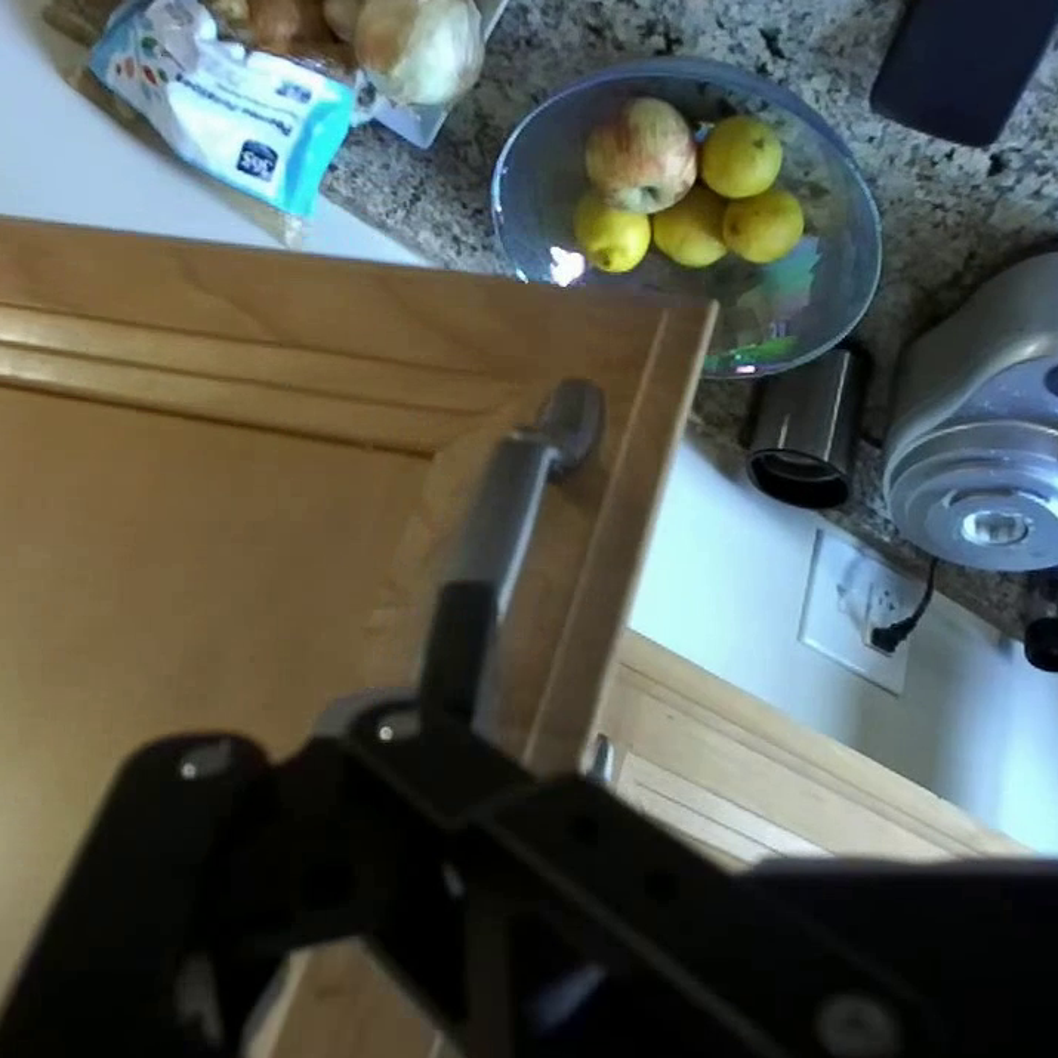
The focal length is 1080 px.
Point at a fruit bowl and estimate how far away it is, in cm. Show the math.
Pixel: (793, 301)
Edges: (525, 117), (871, 298)
Size in the image = √((871 - 525)² + (298 - 117)²) = 390 px
Actual size ≈ 29.3 cm
Depth = focal length · actual size / size in the image = 1080 · 29.3 / 390 = 81.1 cm
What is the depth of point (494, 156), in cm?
94.0
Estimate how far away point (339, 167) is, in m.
0.88
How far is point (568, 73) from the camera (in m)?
0.84
